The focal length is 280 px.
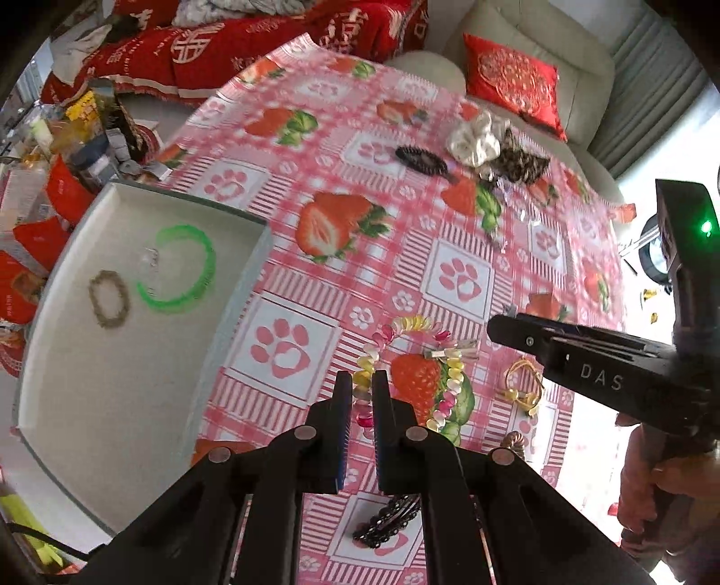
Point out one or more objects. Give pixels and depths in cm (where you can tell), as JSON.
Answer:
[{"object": "yellow band", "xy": [522, 383]}, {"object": "grey tray", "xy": [112, 360]}, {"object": "green spiral band", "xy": [179, 269]}, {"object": "pastel bead necklace", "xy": [418, 324]}, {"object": "black beaded clip", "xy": [386, 522], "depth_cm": 17.1}, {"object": "brown bracelet", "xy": [107, 299]}]

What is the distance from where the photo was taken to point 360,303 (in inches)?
9.04

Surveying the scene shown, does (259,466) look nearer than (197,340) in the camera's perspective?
Yes

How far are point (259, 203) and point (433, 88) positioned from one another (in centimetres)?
42.7

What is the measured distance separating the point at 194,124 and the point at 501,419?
50.7 centimetres

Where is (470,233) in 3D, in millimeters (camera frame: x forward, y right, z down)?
(284, 119, -82)

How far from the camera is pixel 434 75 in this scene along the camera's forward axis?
569mm

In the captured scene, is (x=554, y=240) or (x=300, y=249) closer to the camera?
(x=300, y=249)

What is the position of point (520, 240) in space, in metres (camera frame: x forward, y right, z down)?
(0.303, 0.199, -0.086)

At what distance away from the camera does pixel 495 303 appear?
26.1cm

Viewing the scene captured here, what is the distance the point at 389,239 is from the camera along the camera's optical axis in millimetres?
256

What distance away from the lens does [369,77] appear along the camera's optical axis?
1.210 ft

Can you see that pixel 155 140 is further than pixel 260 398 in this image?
Yes

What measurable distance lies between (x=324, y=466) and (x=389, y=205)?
0.26 meters

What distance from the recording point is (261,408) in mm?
187

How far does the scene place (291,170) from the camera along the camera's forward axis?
0.853 ft

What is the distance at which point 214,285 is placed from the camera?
20.2cm

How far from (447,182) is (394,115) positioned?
144 mm
